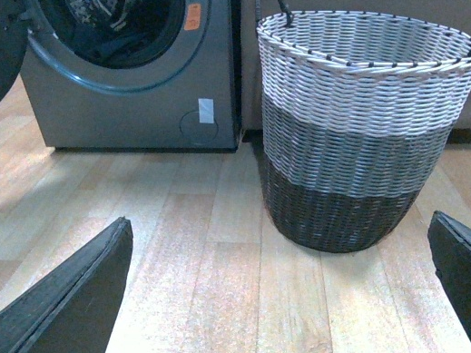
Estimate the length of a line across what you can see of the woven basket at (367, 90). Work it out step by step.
True size: about 53.4 cm
Edge pixels: (350, 250), (379, 13)
Apparent size = sqrt((379 - 350)^2 + (250 - 13)^2) = 239 px
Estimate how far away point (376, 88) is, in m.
0.56
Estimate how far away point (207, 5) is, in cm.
84.6
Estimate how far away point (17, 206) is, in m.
0.94
